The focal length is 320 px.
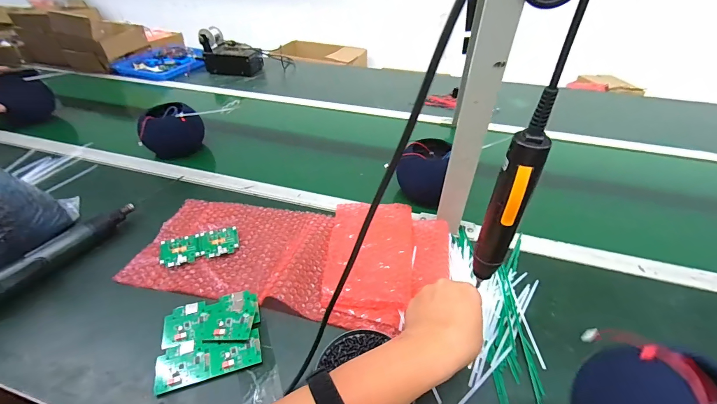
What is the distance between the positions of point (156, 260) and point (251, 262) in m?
0.144

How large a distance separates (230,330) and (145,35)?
137.9cm

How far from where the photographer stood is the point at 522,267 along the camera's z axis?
1.647 ft

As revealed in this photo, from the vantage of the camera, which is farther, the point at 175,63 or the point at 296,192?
the point at 175,63

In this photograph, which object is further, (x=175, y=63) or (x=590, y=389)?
(x=175, y=63)

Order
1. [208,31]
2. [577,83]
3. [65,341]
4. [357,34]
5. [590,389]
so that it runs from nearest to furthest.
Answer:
[590,389] < [65,341] < [208,31] < [577,83] < [357,34]

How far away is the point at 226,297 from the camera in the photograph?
44.7cm

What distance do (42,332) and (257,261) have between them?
0.928 ft

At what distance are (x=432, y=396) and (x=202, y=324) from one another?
0.981 ft

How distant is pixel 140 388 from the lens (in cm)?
36.8

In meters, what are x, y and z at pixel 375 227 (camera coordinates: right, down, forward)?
(0.028, 0.042, 0.532)

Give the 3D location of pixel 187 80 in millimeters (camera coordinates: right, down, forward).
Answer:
(-611, -433, 1146)

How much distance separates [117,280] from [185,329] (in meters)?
0.154

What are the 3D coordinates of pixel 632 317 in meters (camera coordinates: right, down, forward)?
(0.389, 0.164, 0.454)

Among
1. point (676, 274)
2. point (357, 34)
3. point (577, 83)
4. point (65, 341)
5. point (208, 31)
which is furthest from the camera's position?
point (357, 34)

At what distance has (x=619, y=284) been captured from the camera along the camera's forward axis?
484mm

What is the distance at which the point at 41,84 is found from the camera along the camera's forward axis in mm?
848

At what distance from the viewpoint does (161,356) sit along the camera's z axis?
0.386 metres

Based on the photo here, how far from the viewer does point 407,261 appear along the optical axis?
48.2 cm

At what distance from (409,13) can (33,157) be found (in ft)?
7.675

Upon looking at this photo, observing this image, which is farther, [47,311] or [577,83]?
[577,83]

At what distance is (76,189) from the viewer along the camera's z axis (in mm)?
620

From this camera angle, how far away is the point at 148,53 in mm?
1259
